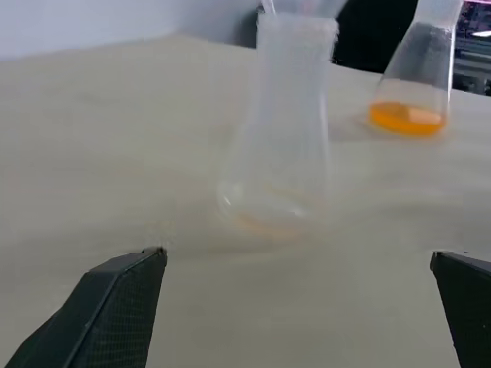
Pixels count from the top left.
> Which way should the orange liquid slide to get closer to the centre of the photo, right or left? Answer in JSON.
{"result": "left"}
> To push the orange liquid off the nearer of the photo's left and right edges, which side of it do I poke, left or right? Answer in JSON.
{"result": "left"}
